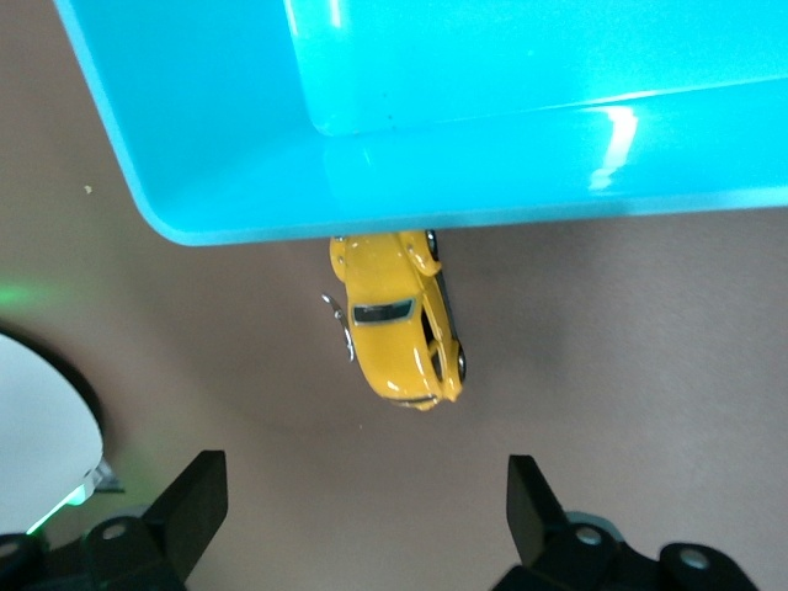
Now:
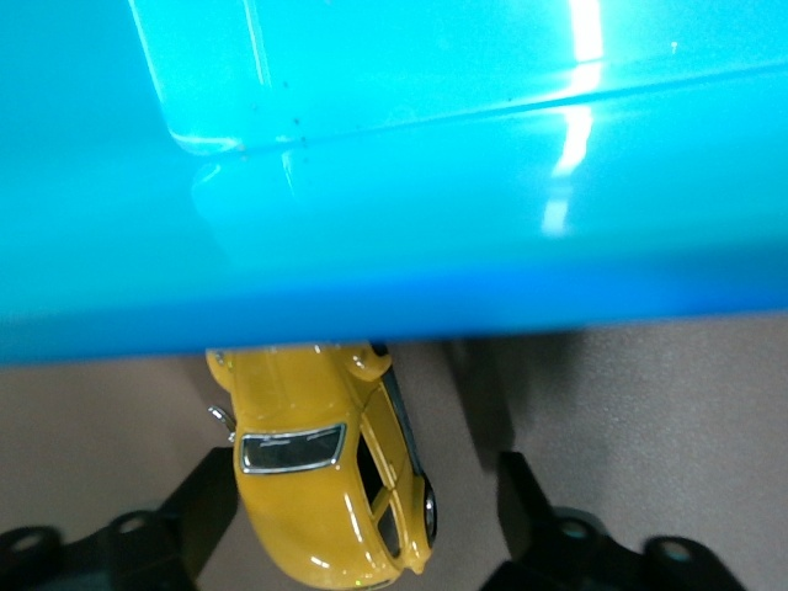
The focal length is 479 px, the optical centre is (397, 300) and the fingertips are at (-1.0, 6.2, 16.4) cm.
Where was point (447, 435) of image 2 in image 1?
[474, 315]
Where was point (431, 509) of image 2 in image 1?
[462, 363]
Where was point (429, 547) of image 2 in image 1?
[460, 384]
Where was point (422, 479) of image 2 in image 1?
[457, 343]
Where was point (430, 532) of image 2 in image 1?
[461, 375]
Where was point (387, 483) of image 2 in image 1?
[436, 337]
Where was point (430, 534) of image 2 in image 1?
[461, 377]
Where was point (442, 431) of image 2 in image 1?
[471, 312]
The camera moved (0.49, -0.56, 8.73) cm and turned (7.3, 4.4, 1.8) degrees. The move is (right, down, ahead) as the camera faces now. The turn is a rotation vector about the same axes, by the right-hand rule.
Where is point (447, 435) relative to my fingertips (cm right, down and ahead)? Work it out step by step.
Same point in image 1: (474, 315)
Lens distortion: small
Corrected for the turn = (474, 315) rotated by (-7.3, -4.4, -1.8) degrees = (439, 374)
Parallax in y = 374 - 435 = -61 px
Pixels from centre = 374 - 300 = 74 px
Depth = (focal length * move down - pixels from centre * move ahead) / parallax = (479 * (-0.56) - 74 * 8.73) / (-61) = (-268.24 - 646.02) / (-61) = -914.26 / (-61) = 15.0 cm
Right of the camera = (x - centre x) * depth / focal length = (447 - 397) * 15.0 / 479 = 1.6 cm
Down from the camera = (y - centre y) * depth / focal length = (435 - 300) * 15.0 / 479 = 4.2 cm
Offset = (right, down, depth) - fingertips = (1.6, 4.2, 15.0) - (-1.0, 6.2, 16.4) = (2.6, -2.0, -1.4) cm
Is that point where the fingertips would close? no
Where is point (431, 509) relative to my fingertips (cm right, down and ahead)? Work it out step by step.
Same point in image 1: (462, 363)
Lens distortion: small
Corrected for the turn = (462, 363) rotated by (-7.3, -4.4, -1.8) degrees = (429, 424)
Parallax in y = 424 - 509 = -85 px
Pixels from centre = 424 - 300 = 124 px
Depth = (focal length * move down - pixels from centre * move ahead) / parallax = (479 * (-0.56) - 124 * 8.73) / (-85) = (-268.24 - 1082.52) / (-85) = -1350.76 / (-85) = 15.9 cm
Right of the camera = (x - centre x) * depth / focal length = (431 - 397) * 15.9 / 479 = 1.1 cm
Down from the camera = (y - centre y) * depth / focal length = (509 - 300) * 15.9 / 479 = 6.9 cm
Offset = (right, down, depth) - fingertips = (1.1, 6.9, 15.9) - (-1.0, 6.2, 16.4) = (2.1, 0.7, -0.5) cm
Is that point where the fingertips would close? maybe
